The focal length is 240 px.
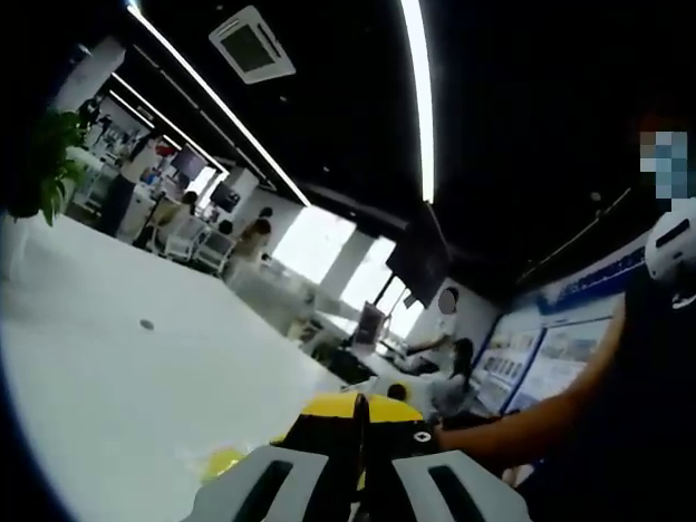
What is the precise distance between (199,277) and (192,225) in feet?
6.064

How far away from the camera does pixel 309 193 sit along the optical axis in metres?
5.496

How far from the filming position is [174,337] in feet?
1.494

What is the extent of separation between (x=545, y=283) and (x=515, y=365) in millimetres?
1289

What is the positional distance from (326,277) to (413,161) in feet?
10.359

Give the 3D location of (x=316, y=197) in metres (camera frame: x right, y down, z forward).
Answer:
(-0.784, -1.546, 5.630)

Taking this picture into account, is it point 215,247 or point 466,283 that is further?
point 466,283

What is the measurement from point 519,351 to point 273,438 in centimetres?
312.3

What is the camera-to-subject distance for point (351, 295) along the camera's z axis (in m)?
4.976

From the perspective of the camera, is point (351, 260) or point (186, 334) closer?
point (186, 334)

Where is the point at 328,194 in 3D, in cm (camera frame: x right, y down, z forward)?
(-39.9, -133.3, 462.1)

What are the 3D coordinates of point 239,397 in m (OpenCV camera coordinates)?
(-0.248, 0.294, 0.420)

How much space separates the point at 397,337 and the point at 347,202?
279.9 centimetres

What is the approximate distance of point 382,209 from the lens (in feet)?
14.277

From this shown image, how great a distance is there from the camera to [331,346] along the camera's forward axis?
2.312 metres

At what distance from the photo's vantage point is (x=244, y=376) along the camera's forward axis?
20.51 inches

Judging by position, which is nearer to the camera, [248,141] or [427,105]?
[427,105]

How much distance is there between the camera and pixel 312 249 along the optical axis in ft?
17.769

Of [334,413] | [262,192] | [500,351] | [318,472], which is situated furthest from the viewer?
[262,192]

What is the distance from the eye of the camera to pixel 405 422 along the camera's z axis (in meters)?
0.069

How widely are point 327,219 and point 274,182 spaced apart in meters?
1.727

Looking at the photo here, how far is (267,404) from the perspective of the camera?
46.0cm

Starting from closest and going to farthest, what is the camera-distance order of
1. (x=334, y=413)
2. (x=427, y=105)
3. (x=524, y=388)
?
(x=334, y=413) < (x=427, y=105) < (x=524, y=388)
